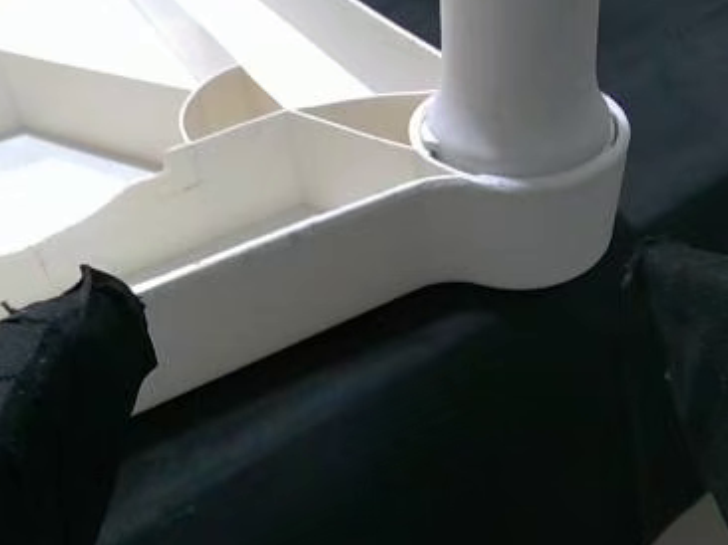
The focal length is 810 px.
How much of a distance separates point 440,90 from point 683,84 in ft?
0.41

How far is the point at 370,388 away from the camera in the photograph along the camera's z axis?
202mm

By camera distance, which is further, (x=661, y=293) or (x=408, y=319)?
(x=408, y=319)

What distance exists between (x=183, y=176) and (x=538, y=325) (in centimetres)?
10.0

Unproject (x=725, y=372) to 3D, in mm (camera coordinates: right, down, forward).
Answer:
(37, 10, 86)

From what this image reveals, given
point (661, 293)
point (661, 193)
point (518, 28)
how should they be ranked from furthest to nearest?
1. point (661, 193)
2. point (518, 28)
3. point (661, 293)

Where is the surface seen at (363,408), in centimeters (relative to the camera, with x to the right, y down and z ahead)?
(-0.1, 3.2, 20.0)

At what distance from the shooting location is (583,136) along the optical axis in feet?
0.64

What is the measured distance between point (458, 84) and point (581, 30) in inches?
1.23

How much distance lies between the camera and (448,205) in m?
0.20

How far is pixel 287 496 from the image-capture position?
7.49 inches

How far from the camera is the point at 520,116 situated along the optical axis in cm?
19.0

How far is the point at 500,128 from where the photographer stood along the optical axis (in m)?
0.19

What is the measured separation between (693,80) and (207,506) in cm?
22.0

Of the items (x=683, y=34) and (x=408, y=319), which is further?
(x=683, y=34)

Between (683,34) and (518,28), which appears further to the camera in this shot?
(683,34)

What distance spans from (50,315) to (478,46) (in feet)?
0.42

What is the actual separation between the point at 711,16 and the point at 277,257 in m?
0.23

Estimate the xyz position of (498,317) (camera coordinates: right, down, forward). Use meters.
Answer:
(0.034, 0.011, 0.213)

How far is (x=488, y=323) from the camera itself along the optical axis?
212 mm

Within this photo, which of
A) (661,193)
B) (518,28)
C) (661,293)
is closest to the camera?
(661,293)

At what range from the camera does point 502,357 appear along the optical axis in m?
0.21

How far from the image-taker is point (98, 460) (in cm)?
8.6
